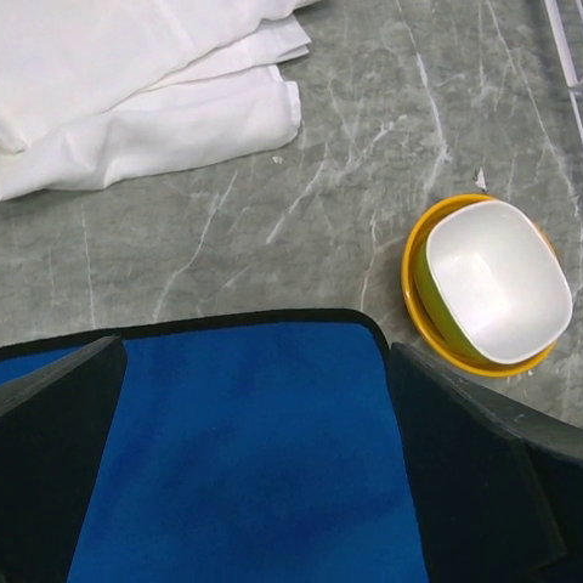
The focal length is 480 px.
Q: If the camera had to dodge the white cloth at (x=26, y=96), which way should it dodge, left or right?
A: right
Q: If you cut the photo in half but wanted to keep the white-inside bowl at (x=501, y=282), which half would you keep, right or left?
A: right
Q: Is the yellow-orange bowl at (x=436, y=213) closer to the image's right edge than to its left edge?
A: yes
